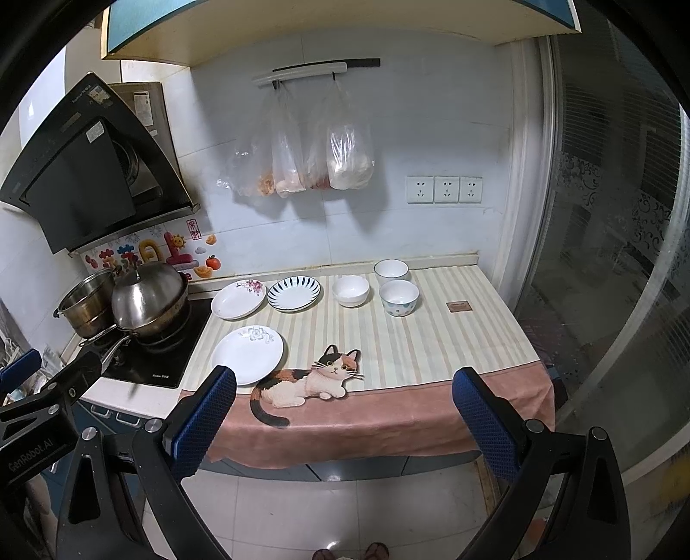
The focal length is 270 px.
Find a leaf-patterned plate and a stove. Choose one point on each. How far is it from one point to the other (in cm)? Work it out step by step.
Leaf-patterned plate: pixel (296, 292), depth ≈ 88.2 cm
Stove: pixel (156, 362), depth ≈ 66.1 cm
Difference in the image plane ≈ 47.4 cm
Depth difference = 88.2 - 66.1 = 22.1 cm
Straight-line distance = √(difference in the image plane² + depth difference²) = √(47.4² + 22.1²) = 52.3 cm
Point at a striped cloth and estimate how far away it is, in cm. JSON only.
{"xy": [422, 346], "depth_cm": 65.0}
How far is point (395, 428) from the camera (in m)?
0.501
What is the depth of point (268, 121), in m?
0.570
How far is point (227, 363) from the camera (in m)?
0.654
